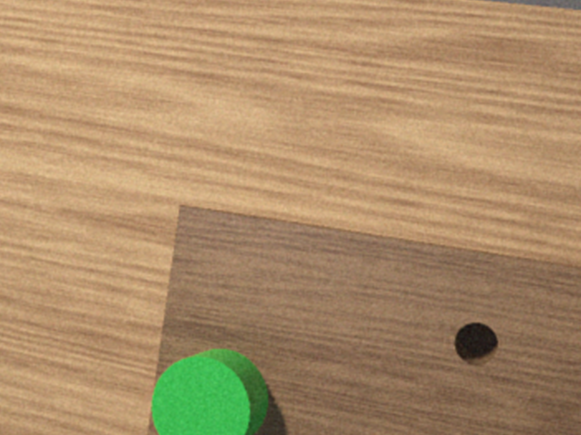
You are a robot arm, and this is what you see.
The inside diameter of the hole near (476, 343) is 15 mm.
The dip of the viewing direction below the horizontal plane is 73°.
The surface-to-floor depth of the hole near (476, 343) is 26 mm.
